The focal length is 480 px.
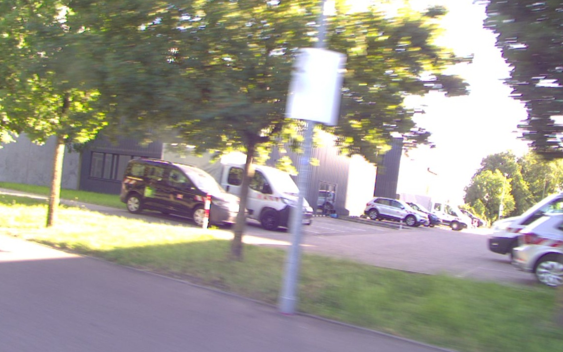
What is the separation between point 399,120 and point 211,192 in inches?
279

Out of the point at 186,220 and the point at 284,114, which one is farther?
the point at 186,220

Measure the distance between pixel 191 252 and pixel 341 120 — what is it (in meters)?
3.56

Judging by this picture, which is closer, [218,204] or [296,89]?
[296,89]

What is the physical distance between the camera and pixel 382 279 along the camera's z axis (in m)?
7.70

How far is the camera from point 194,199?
14.8 meters

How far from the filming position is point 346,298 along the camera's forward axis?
21.1ft

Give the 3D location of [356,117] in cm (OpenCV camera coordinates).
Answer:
(112, -83, 731)

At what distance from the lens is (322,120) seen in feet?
19.6

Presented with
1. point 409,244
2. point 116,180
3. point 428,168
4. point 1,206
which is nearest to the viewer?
point 1,206

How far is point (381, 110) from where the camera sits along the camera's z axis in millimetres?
7414

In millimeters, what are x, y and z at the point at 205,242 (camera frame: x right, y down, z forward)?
(-1606, 1343, 10102)

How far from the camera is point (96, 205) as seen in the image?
18.0 meters

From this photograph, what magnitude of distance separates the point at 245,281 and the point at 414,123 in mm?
3999

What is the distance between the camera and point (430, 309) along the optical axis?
614 centimetres

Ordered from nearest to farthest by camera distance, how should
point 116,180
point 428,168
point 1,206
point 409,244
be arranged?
point 1,206, point 409,244, point 116,180, point 428,168

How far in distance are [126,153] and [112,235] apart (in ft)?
67.2

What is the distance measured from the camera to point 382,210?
3379 centimetres

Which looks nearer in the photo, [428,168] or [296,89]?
[296,89]

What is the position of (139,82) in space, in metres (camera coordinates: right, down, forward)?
(-1.76, -1.10, 6.11)

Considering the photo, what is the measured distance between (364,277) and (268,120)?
124 inches

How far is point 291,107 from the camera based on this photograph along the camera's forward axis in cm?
606

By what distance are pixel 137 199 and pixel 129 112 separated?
10.2m
